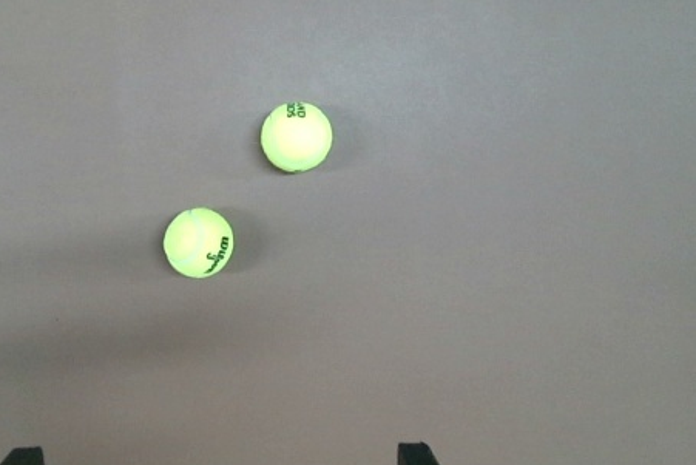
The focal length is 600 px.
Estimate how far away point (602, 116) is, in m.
0.605
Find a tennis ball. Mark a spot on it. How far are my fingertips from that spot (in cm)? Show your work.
Where the fingertips would meet: at (222, 454), depth ≈ 16.4 cm
Tennis ball: at (198, 243), depth ≈ 56.2 cm
Forward = object depth - fingertip depth = 56.2 - 16.4 = 39.8 cm
Right of the fingertips ≈ -4.9 cm
Down from the fingertips ≈ -5.4 cm
Straight-line distance = sqrt(forward^2 + right^2 + down^2) = sqrt(39.8^2 + (-4.9)^2 + (-5.4)^2) = 40.5 cm
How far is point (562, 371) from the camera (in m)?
0.647
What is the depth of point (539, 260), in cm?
62.7
